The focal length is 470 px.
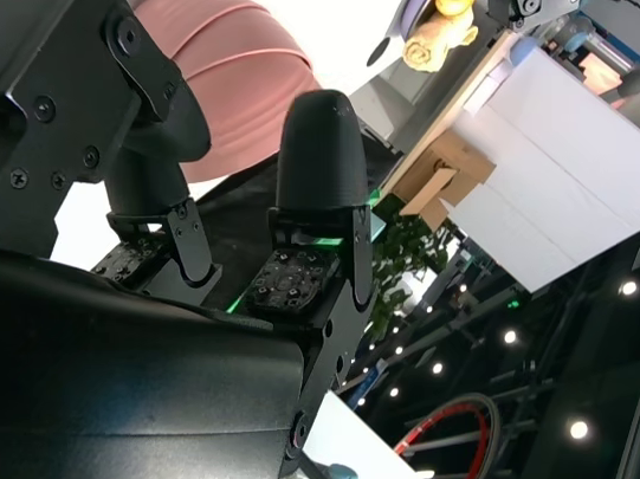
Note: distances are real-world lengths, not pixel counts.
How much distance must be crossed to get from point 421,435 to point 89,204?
4568 mm

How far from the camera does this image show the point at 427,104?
6.643ft

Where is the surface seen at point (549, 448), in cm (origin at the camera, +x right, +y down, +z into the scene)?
(149.6, 136.6, 305.7)

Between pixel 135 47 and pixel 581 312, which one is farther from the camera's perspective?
pixel 581 312

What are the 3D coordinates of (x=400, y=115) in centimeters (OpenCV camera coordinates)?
(35.8, -55.4, 206.9)

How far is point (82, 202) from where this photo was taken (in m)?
0.386

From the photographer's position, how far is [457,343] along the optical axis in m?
4.655

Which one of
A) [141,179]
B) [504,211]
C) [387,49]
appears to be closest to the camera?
[141,179]

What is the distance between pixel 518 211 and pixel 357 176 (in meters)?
2.320

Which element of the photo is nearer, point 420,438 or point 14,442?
point 14,442

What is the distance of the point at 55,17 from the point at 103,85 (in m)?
0.013

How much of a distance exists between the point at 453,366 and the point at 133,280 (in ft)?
16.047

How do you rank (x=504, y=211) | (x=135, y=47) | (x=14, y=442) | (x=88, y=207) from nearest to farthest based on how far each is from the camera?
(x=14, y=442), (x=135, y=47), (x=88, y=207), (x=504, y=211)

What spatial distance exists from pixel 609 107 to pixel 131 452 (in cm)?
227.2

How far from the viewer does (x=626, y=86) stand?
6.989ft

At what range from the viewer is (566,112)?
6.474 ft

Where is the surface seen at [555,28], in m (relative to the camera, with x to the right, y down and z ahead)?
(1.060, -0.949, 2.065)

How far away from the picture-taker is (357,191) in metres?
0.124

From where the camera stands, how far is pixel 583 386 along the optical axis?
10.493 feet

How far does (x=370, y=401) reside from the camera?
15.690 ft

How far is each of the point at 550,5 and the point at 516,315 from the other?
461.4 centimetres

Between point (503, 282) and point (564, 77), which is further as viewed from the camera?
point (503, 282)

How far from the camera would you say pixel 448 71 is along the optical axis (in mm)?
1928
